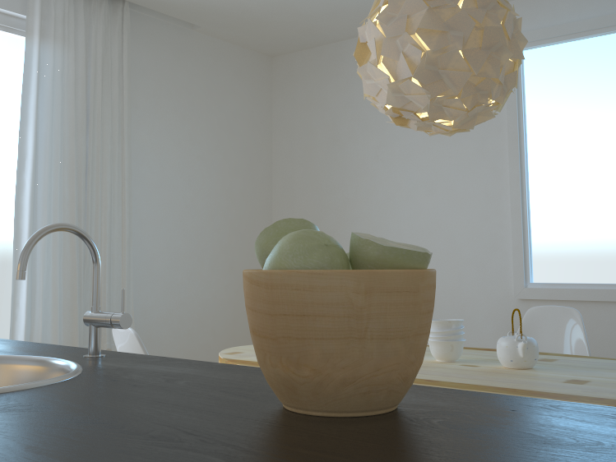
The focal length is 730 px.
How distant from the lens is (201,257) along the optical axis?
490cm

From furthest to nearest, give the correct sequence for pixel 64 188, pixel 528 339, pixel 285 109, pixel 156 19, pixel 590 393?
1. pixel 285 109
2. pixel 156 19
3. pixel 64 188
4. pixel 528 339
5. pixel 590 393

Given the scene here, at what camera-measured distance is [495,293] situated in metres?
4.42

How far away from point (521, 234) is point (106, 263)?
2.40m

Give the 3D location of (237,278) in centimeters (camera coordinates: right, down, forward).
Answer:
(-50, 33, 518)

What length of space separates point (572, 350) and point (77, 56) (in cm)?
304

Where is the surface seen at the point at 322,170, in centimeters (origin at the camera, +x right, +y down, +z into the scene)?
(11, -44, 523)

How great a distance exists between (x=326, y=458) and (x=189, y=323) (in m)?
4.33

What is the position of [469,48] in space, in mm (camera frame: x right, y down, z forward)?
(556, -628, 2483)

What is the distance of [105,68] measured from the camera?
424 centimetres

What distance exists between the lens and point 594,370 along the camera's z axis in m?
2.62

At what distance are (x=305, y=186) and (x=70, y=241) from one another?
1.90m

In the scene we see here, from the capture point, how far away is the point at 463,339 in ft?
9.50

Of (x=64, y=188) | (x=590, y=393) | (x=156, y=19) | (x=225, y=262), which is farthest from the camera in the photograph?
(x=225, y=262)

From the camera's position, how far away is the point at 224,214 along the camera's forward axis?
5095 mm

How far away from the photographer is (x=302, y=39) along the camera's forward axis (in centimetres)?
511

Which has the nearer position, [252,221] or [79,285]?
[79,285]

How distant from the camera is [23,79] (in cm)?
385

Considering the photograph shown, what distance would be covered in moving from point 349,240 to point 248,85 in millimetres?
1376

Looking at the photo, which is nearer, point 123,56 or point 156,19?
point 123,56

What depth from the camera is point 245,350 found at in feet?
10.6

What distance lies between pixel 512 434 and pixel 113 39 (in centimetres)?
412
